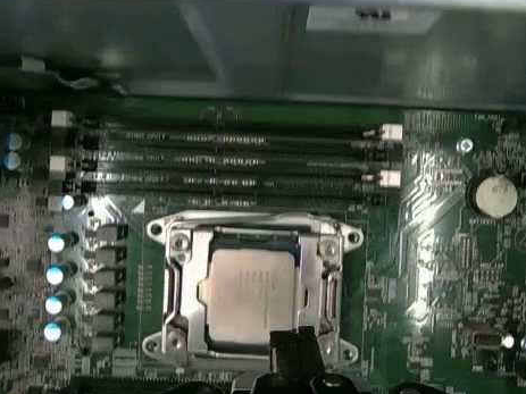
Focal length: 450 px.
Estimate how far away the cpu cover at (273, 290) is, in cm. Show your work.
Physical size ≈ 8.3 cm
Edges: (164, 287), (341, 292)
Apparent size = √((341 - 164)² + (292 - 287)²) = 177 px
Distance from the camera = focal length · physical size / apparent size = 450 · 8.3 / 177 = 21.1 cm
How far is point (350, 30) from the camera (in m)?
0.115
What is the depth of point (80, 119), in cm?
20.7
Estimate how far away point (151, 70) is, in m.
0.176
